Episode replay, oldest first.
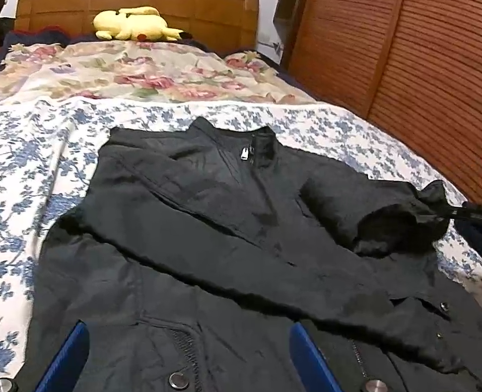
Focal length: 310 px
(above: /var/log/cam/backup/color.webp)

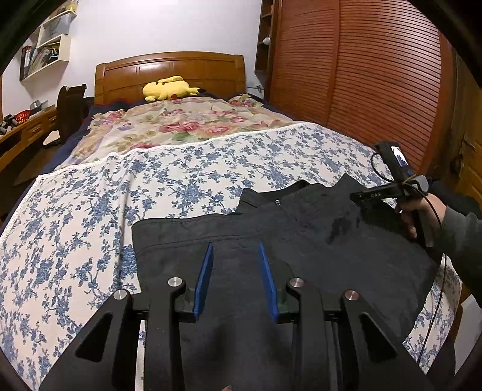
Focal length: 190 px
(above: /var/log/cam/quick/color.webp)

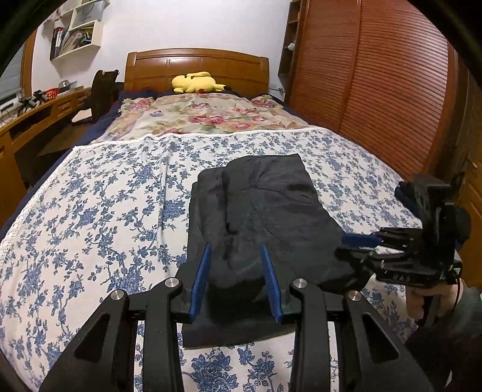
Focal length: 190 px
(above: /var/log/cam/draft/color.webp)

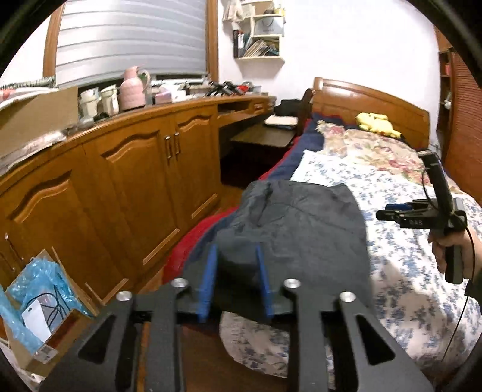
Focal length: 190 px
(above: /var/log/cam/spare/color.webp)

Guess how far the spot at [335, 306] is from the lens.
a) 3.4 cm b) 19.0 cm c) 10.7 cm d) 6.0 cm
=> d
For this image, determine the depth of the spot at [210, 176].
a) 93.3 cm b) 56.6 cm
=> a
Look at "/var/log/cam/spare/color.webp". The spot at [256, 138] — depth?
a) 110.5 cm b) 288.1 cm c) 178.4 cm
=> a
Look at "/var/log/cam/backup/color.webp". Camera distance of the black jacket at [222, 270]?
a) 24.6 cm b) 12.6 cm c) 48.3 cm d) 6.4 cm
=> a
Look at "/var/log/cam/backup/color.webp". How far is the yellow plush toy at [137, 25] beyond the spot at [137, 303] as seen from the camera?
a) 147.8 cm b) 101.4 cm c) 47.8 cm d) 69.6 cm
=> b
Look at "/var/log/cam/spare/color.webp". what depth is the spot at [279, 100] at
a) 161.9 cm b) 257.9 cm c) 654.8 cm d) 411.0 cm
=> a
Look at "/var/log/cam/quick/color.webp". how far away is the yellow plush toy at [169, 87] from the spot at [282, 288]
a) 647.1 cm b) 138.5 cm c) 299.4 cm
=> b
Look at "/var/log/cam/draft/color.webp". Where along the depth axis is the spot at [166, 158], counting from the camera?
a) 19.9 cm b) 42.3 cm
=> b
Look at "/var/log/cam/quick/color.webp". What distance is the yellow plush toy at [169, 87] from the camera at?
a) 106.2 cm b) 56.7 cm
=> a
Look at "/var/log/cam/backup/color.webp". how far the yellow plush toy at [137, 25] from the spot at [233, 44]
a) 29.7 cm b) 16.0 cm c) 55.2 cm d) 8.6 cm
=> c
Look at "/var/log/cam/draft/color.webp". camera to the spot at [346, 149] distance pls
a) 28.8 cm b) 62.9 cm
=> b
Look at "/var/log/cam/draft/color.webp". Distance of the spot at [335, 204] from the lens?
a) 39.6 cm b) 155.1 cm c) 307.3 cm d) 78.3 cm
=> a
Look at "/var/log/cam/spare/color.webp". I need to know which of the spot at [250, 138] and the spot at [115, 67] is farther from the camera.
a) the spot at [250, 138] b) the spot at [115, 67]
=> a
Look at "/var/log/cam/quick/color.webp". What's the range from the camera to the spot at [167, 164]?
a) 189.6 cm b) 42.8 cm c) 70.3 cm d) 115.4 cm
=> b
